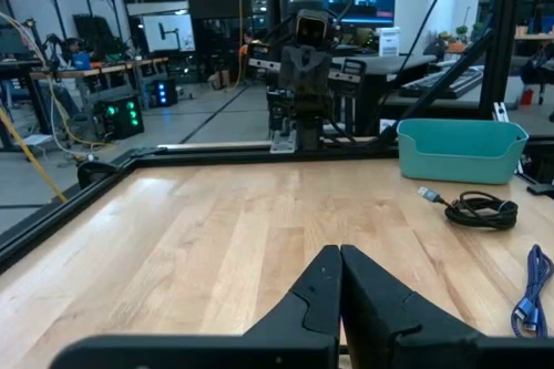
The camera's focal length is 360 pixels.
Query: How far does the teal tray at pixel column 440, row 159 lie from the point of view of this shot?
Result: Around 23.2 inches.
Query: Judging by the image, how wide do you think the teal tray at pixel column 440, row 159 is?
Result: I'd put it at 7.2 inches.
